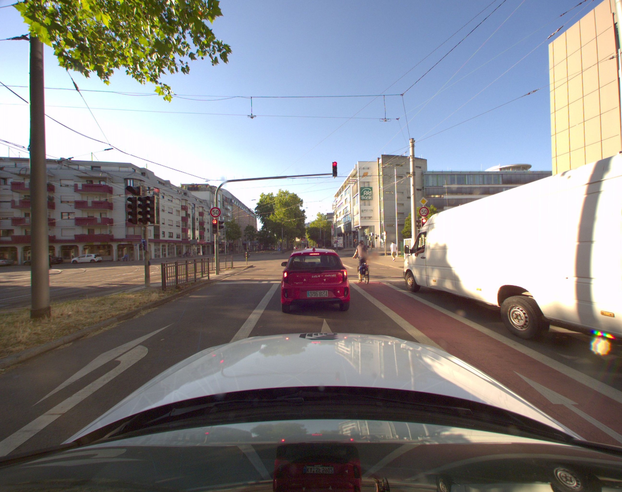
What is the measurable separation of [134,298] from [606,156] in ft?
31.3

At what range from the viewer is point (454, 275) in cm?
554

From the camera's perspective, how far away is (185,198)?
2309 inches

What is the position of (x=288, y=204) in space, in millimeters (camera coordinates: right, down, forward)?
(-7671, -10999, 65270)

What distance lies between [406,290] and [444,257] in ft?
8.15

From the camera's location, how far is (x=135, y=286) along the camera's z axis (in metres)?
9.93

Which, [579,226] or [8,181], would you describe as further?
[8,181]

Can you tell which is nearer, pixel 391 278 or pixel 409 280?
pixel 409 280

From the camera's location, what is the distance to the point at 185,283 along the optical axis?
9197 mm

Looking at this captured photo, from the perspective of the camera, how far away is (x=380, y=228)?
63.7 metres

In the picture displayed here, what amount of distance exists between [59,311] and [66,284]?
33.6 feet

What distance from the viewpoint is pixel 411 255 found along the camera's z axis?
782 cm

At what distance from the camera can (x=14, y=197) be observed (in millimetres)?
37977

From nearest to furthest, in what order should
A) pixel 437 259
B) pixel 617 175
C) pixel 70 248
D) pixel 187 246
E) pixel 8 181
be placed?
pixel 617 175, pixel 437 259, pixel 8 181, pixel 70 248, pixel 187 246

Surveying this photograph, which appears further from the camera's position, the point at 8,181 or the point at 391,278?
the point at 8,181

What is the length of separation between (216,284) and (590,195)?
10448mm

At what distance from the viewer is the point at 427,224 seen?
696cm

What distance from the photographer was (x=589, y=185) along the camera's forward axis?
9.81 feet

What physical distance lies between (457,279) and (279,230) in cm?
5984

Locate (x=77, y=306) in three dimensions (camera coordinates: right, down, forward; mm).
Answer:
(-5616, 1443, 5486)

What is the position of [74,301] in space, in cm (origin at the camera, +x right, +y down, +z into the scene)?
(-683, 159, 660)

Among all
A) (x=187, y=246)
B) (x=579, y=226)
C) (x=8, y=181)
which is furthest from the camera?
(x=187, y=246)

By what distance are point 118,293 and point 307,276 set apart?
7.29 m
